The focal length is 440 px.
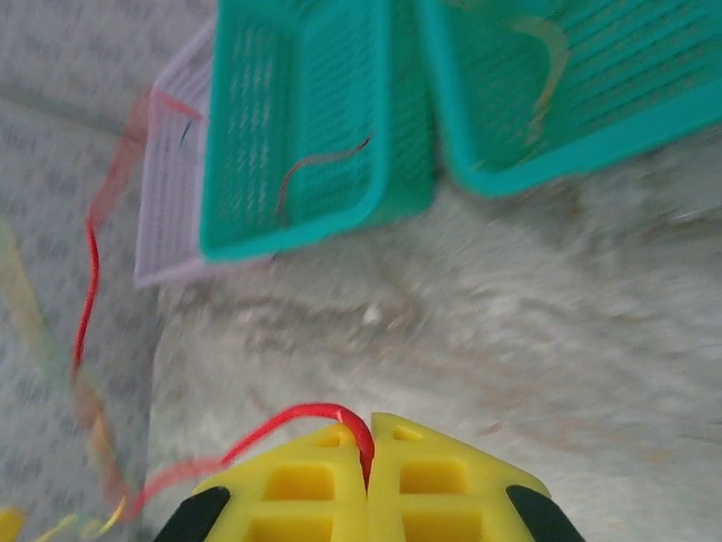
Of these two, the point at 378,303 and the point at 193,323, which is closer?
the point at 378,303

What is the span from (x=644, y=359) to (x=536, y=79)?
0.203 metres

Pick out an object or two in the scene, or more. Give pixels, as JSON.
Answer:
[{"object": "red cable", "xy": [322, 413]}]

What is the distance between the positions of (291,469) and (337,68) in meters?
0.504

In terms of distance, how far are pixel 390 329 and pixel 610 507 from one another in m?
0.206

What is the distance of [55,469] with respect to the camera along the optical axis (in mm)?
690

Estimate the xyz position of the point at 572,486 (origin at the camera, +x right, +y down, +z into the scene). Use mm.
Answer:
(134, 136, 277)

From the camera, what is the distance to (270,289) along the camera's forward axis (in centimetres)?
54.3

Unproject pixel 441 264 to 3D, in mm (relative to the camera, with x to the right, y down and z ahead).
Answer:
(66, -6, 370)

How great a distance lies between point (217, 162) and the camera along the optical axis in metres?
0.474

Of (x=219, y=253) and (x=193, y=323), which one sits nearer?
(x=219, y=253)

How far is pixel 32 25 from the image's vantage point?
23.35 inches

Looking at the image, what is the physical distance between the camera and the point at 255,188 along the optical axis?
0.496 meters

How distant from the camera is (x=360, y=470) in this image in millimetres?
68

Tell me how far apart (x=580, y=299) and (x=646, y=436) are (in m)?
0.088

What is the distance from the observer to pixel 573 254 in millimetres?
296

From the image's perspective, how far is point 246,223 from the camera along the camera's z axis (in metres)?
0.484

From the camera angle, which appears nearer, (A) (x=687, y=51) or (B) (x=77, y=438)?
(A) (x=687, y=51)
